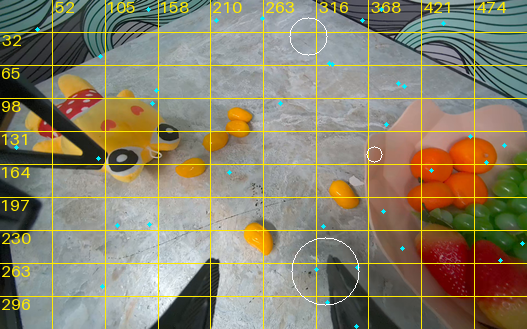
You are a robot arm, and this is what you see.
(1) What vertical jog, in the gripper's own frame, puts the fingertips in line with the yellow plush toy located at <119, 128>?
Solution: Up by 0.021 m.
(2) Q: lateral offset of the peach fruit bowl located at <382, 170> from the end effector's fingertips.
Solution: Right by 0.140 m.
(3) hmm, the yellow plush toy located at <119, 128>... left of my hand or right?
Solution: Left.
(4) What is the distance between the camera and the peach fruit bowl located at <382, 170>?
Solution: Approx. 0.229 m.
